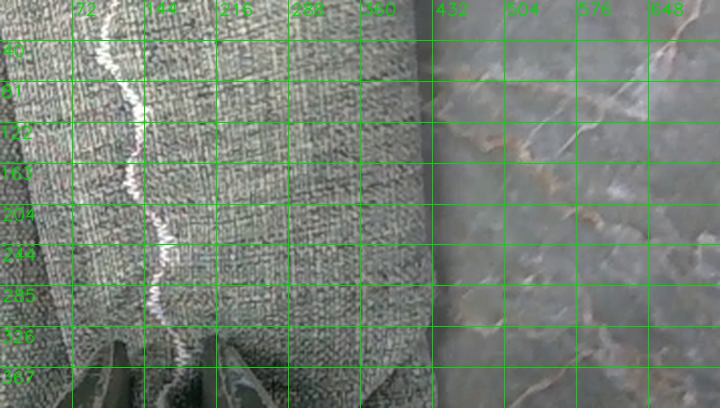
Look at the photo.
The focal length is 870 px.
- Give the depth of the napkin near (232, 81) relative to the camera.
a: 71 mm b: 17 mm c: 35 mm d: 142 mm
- d
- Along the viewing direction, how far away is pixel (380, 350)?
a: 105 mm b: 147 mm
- b
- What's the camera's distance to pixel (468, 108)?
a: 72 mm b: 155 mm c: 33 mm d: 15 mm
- b
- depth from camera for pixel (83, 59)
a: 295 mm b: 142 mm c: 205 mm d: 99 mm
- b
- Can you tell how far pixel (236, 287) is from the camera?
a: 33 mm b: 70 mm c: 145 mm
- c
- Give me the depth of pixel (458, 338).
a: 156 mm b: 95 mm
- a
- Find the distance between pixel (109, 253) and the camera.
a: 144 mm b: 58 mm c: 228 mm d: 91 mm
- a
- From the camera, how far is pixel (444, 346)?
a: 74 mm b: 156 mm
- b
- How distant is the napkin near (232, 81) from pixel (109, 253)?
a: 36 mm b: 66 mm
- a
